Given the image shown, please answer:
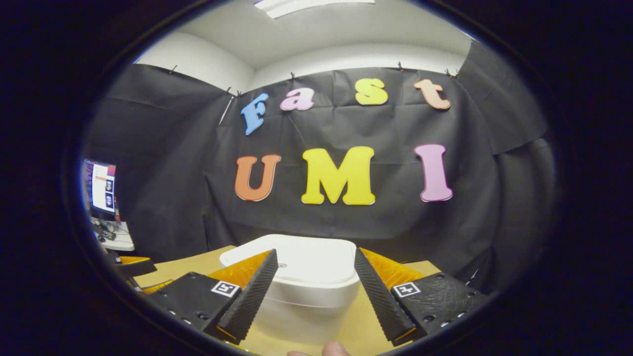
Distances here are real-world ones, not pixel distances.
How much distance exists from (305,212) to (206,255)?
647 millimetres

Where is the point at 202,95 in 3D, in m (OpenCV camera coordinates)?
(-0.993, -0.848, 0.853)

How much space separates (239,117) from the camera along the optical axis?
105.0 cm

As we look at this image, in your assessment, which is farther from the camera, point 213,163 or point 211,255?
point 213,163

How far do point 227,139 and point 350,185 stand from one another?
97.8 cm

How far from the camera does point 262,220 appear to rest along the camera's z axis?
833mm

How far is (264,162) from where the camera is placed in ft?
2.897

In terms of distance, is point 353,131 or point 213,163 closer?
point 353,131

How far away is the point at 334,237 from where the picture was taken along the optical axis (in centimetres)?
71.9

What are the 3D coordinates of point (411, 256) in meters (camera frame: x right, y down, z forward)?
(0.454, 0.407, 0.599)

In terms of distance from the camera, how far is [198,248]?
0.833 meters

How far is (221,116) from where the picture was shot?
3.530 feet

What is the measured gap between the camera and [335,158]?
2.539ft

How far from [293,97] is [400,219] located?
3.464ft

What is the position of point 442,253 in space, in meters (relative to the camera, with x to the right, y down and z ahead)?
(0.626, 0.406, 0.535)

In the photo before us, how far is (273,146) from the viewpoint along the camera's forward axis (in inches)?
35.09

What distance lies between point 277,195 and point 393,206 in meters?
0.600

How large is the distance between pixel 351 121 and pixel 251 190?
2.375 feet

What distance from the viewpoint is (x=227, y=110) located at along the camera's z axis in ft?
3.641

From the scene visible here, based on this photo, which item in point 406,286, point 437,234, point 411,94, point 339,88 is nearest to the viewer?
point 406,286

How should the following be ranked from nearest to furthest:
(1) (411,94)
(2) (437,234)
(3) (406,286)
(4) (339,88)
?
(3) (406,286)
(2) (437,234)
(1) (411,94)
(4) (339,88)

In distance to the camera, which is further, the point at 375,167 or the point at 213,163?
the point at 213,163

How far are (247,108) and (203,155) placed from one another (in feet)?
1.796
